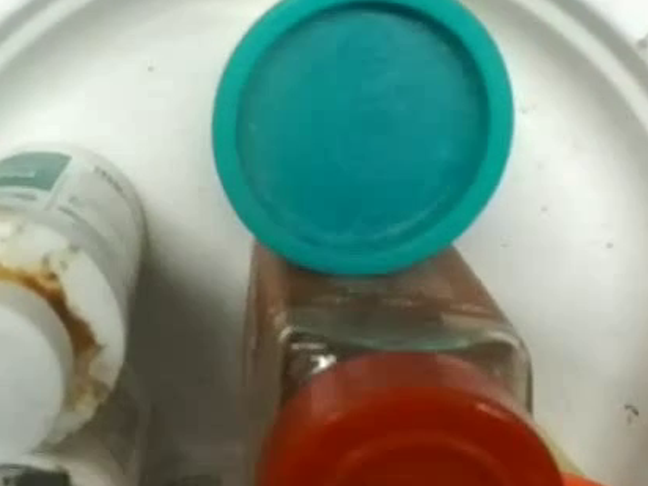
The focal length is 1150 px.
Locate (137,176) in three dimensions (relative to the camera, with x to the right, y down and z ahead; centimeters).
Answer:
(-4.1, -1.4, 25.3)

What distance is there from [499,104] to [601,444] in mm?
110

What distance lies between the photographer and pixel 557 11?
239mm

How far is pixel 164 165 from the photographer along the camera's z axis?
0.253 metres

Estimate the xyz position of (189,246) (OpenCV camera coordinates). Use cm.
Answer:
(-3.0, 0.1, 25.8)

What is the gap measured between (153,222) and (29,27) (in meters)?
0.051

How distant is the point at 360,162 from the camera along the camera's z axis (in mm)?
202

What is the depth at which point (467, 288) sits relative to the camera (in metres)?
0.206

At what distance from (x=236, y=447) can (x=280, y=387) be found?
3.75 inches

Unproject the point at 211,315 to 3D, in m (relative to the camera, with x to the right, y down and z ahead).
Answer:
(-0.026, 0.017, 0.263)

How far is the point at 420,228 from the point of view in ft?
0.669

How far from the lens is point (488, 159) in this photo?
200 mm

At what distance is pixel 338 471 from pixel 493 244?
117mm

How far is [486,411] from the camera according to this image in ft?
0.515

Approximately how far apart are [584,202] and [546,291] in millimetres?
21

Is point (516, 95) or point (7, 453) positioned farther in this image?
point (516, 95)

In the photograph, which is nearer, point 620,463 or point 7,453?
point 7,453

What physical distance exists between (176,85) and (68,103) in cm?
2.3

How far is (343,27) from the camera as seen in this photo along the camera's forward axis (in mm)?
197

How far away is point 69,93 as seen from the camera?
0.799 feet
